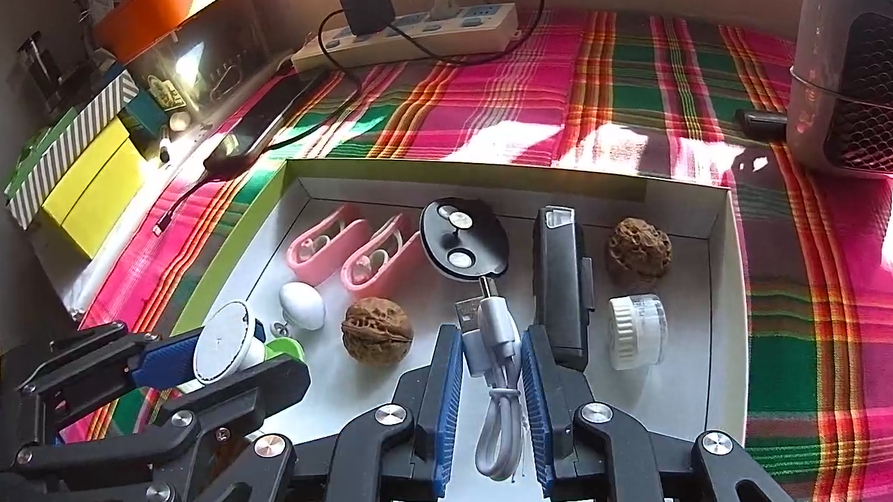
Hey, which is nearer the camera, the black round disc or the small white jar? Answer: small white jar
How broad is the black round disc? Use metres. Just the number. Answer: 0.039
dist the white egg-shaped hook at (304, 306) to the small white jar at (639, 332)? Use metres. Just the number. Answer: 0.140
